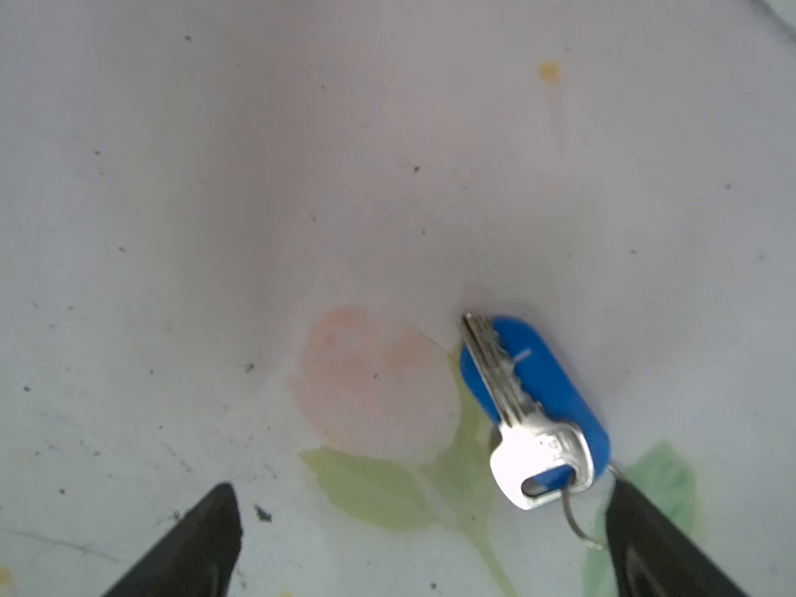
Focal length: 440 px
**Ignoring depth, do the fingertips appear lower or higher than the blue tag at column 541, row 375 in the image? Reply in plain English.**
In the image, the fingertips appear lower than the blue tag at column 541, row 375.

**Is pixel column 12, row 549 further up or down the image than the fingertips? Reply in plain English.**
Pixel column 12, row 549 is further down in the image.

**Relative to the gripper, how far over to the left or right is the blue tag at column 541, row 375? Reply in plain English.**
Best guess: 0.031 meters to the right.

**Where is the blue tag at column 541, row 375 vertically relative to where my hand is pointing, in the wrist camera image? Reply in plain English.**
Nudge it 0.012 meters up.

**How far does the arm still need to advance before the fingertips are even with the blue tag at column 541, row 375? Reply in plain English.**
I'd say 0.024 meters.

